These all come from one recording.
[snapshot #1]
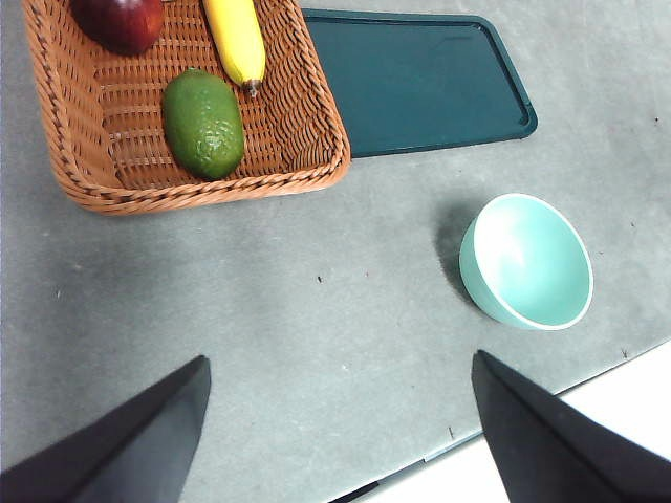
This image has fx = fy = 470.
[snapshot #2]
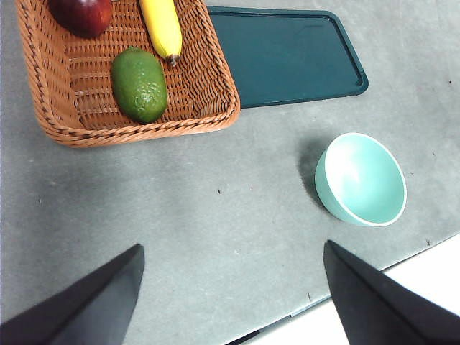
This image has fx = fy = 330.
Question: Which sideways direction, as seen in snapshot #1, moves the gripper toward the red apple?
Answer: left

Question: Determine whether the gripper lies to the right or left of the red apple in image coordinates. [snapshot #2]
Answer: right

